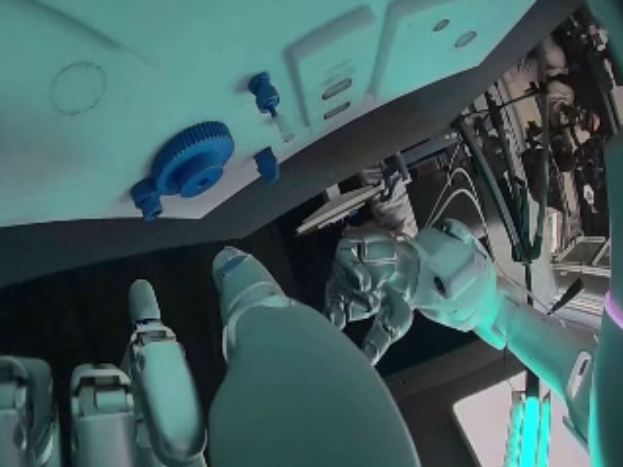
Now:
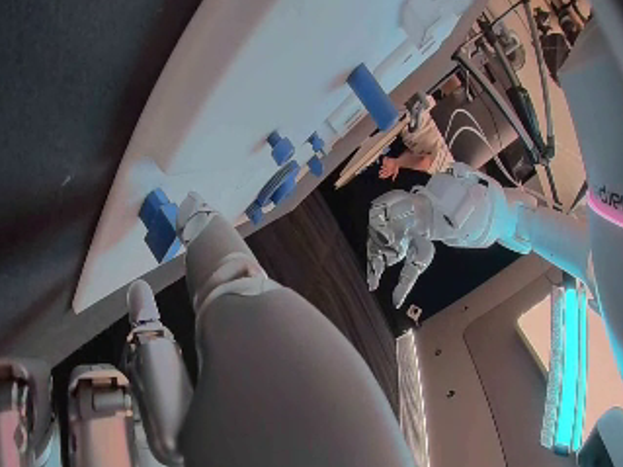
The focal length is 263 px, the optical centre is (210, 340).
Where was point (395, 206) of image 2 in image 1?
[374, 245]
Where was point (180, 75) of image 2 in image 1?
out of view
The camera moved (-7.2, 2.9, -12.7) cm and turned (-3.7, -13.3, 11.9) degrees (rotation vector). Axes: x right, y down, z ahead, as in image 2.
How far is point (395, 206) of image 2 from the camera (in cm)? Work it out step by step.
In image 1: (374, 245)
Lens distortion: too large to triangulate
Estimated depth ≈ 32.1 cm
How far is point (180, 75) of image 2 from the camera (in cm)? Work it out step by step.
In image 1: out of view, so can't triangulate
Estimated depth ≈ 7.0 cm
